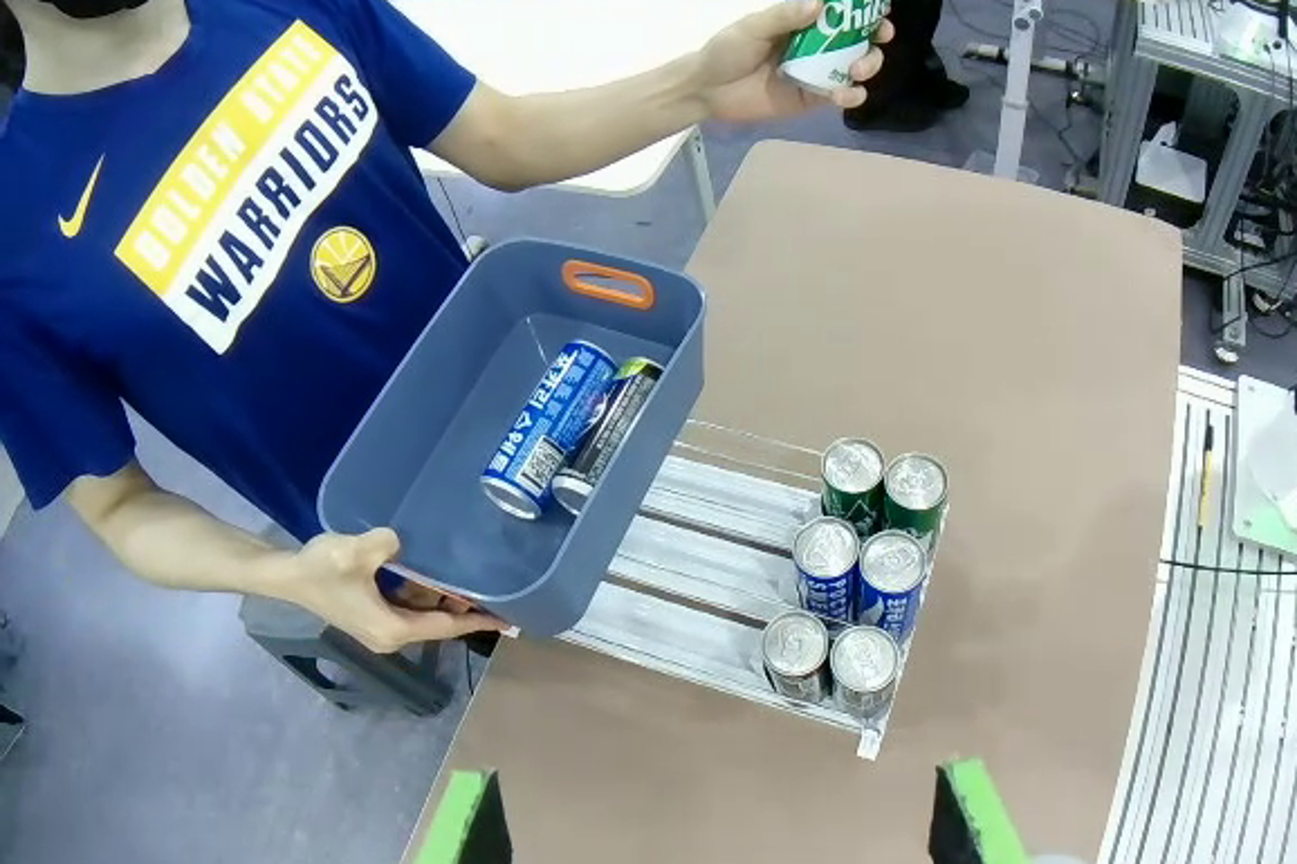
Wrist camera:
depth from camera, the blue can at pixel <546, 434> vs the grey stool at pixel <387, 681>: closer
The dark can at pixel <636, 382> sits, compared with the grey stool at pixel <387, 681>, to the right in the photo.
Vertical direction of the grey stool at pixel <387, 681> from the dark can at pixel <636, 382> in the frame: down
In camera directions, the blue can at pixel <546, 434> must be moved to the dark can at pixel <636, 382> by 6.0 centimeters to the right, 4.1 centimeters up and 2.9 centimeters forward.
